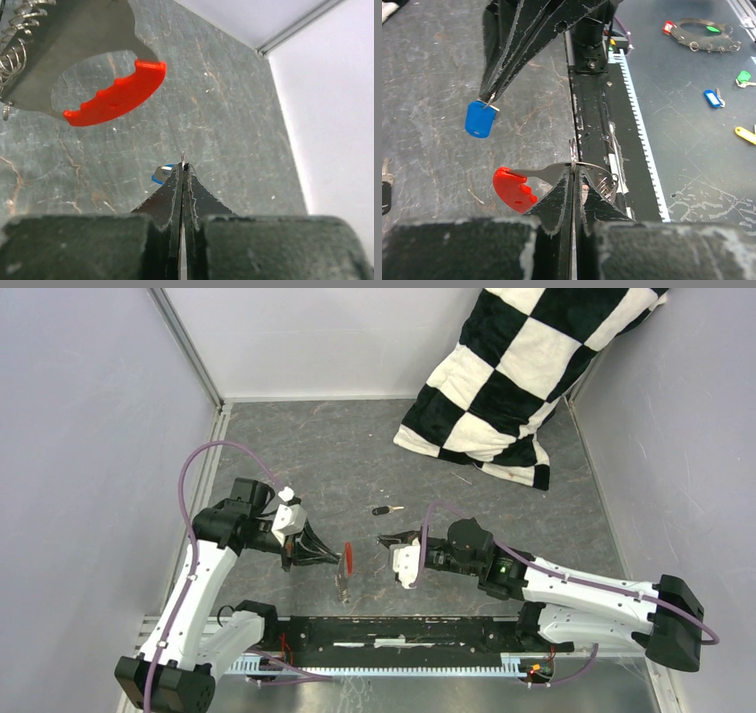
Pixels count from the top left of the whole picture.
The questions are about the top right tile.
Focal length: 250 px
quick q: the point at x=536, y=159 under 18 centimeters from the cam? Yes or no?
No
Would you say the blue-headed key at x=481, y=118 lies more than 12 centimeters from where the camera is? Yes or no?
Yes
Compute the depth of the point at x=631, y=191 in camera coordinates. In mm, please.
About 399 millimeters
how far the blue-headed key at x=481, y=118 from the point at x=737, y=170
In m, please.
About 0.449 meters
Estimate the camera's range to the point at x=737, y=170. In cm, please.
About 44.0 centimeters
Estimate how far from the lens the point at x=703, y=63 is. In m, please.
About 0.579 meters
